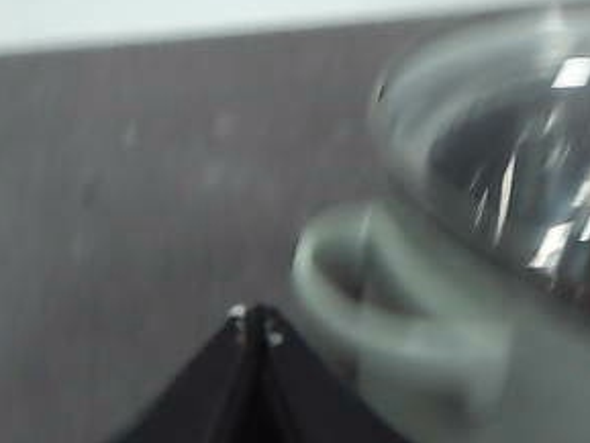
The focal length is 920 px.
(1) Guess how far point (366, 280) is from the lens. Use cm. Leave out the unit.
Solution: 29.1
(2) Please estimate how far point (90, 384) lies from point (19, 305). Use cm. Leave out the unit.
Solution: 7.3
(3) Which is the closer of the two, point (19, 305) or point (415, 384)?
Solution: point (415, 384)
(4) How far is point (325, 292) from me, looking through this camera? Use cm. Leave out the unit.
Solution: 25.2
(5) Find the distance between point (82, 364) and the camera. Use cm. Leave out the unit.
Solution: 41.6
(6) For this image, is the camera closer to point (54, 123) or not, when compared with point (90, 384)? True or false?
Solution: false
